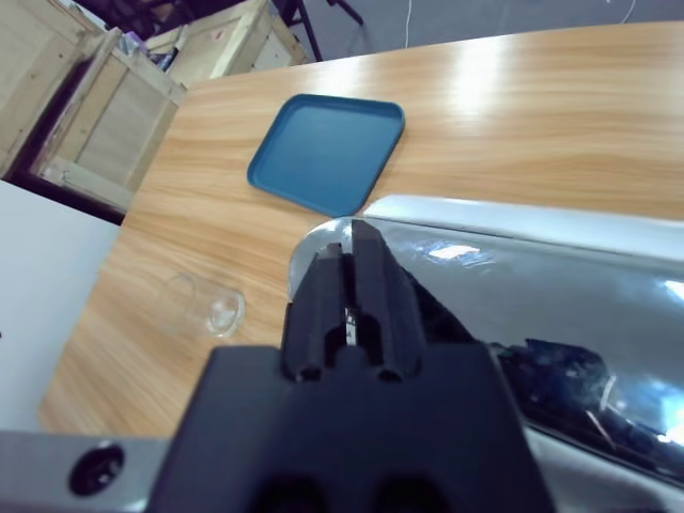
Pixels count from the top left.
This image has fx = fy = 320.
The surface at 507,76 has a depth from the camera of 357 millimeters.
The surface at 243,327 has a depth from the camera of 423 millimeters.
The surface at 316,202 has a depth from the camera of 430 millimeters.
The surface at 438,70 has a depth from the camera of 407 millimeters.
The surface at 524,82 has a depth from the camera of 344 millimeters.
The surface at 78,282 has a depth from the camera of 681 millimeters.
